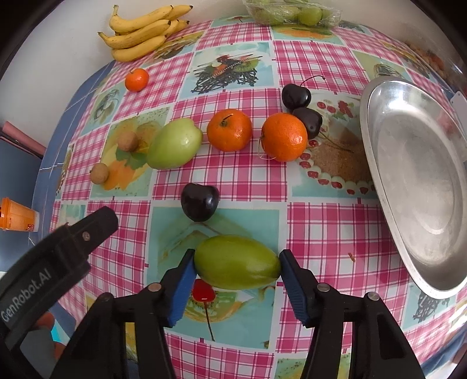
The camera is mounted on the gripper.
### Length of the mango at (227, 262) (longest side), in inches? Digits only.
2.1

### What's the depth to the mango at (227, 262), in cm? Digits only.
10.0

